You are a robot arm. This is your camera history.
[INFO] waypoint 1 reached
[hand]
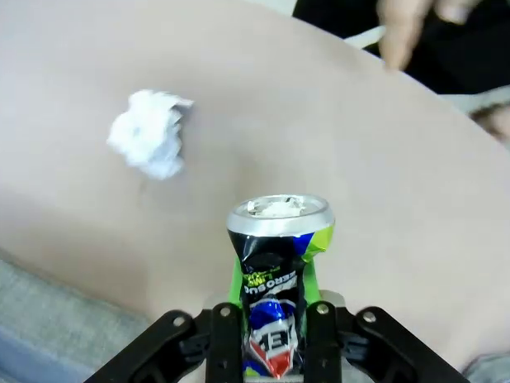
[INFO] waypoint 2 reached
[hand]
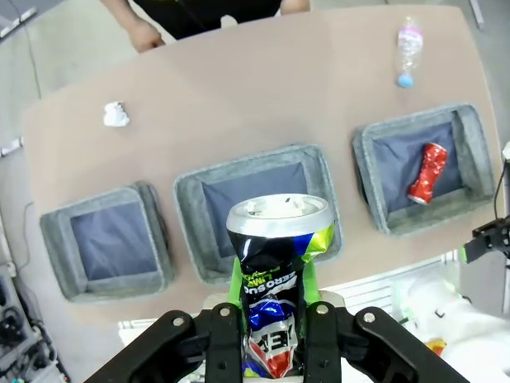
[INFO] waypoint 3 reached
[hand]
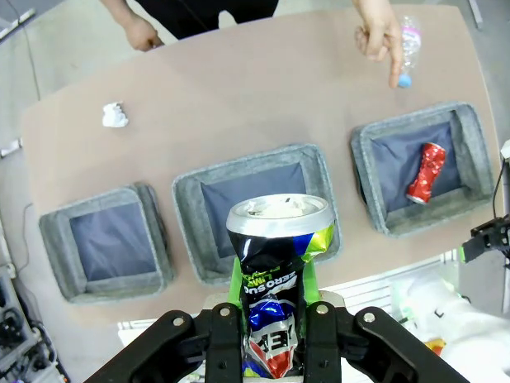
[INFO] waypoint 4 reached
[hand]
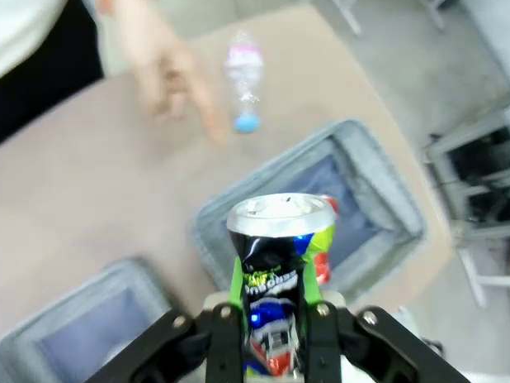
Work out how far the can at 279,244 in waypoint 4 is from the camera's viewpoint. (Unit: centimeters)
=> Approx. 12.3 cm.
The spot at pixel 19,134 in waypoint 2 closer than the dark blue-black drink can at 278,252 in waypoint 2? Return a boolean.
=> False
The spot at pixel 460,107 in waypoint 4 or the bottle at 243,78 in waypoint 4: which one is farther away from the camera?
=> The spot at pixel 460,107 in waypoint 4.
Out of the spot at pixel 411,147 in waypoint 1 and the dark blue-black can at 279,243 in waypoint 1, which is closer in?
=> The dark blue-black can at 279,243 in waypoint 1.
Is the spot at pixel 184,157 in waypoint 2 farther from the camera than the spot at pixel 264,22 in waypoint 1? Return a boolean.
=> True
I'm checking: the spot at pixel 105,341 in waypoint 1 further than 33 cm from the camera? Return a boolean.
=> False
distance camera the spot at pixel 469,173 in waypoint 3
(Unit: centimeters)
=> Approx. 55.2 cm.
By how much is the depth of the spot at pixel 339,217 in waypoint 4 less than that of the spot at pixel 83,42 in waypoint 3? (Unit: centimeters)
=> 101.0 cm.
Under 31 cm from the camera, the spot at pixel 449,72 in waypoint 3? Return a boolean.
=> False
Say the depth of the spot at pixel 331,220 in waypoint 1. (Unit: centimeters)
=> Approx. 13.3 cm.
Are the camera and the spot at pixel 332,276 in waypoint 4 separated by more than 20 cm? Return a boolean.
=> True
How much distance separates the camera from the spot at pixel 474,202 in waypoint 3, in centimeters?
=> Approx. 53.2 cm.
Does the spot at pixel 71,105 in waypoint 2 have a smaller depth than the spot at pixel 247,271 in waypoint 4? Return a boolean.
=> False
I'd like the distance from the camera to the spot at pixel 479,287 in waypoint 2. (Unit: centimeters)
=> Approx. 149.3 cm.
